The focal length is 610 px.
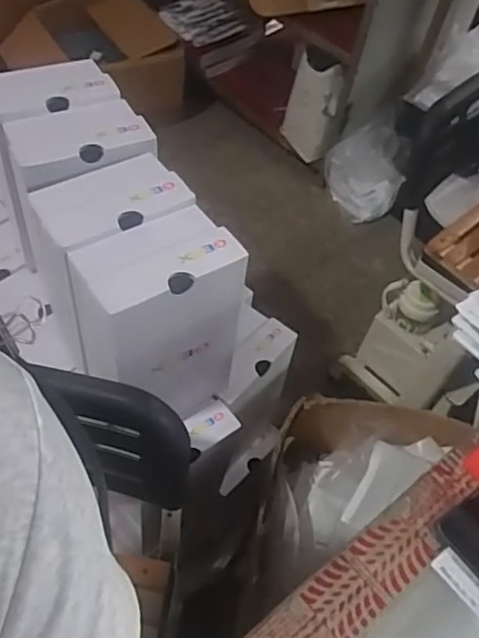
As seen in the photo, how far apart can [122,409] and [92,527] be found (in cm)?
33.9

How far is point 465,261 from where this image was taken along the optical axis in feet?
3.490

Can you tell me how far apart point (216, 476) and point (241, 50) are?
154.6cm

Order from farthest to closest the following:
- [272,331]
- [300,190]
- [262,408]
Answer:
[300,190] > [262,408] > [272,331]

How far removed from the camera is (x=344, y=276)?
1.643 meters

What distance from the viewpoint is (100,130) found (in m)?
0.752

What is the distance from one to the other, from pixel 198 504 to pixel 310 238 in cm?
91.7

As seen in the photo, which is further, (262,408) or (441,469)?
(262,408)

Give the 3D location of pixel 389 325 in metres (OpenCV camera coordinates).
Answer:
(0.320, 0.015, 1.306)

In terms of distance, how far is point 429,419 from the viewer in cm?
88.9

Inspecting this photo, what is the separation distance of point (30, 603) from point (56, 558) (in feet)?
0.056

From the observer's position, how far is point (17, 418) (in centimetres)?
21.1

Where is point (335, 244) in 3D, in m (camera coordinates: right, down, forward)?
(0.266, -0.206, 1.702)

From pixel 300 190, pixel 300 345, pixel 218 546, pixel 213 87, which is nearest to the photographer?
pixel 218 546

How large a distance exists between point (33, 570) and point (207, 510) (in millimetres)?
844

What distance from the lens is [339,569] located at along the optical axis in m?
0.533

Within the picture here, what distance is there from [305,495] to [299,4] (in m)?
1.305

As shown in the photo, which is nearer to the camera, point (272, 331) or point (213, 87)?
point (272, 331)

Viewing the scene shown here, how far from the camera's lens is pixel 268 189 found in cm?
180.3

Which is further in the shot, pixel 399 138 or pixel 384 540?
pixel 399 138

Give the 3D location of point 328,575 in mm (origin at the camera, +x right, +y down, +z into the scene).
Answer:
(79, 228, 530)

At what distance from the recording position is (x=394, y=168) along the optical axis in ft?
6.051

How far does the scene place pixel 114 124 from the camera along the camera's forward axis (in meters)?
0.763
